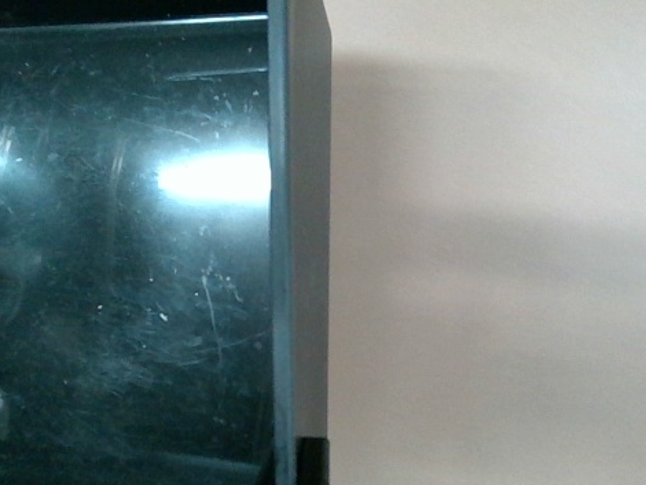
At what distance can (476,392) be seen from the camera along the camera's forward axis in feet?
1.028

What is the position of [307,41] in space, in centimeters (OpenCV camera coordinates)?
(-0.4, -4.9, 13.5)

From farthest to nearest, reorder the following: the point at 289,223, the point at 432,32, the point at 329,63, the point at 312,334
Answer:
1. the point at 432,32
2. the point at 329,63
3. the point at 312,334
4. the point at 289,223

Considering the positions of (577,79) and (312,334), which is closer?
(312,334)

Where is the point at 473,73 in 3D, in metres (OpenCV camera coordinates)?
(0.079, -0.088, 0.280)

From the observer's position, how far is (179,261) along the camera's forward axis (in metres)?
0.223

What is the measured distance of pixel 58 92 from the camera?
0.226m

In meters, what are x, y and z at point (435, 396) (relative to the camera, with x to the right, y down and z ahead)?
(0.068, 0.093, 0.315)

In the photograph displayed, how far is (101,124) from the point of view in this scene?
224mm

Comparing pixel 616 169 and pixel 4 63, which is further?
pixel 616 169

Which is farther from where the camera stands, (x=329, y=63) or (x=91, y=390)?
(x=91, y=390)

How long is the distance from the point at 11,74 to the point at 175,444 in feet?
0.563

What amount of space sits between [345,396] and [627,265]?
0.180 metres

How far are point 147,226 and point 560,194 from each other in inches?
8.45

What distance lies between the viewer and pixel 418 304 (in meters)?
0.304

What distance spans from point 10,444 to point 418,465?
225 mm

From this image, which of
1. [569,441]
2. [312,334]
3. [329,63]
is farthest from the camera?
[569,441]

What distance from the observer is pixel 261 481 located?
0.441 feet

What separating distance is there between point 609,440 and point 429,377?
0.402 ft

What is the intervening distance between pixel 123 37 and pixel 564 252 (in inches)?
9.66

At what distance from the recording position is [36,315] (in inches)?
9.26

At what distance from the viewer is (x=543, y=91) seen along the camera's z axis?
0.281m

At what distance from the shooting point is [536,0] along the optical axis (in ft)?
0.895
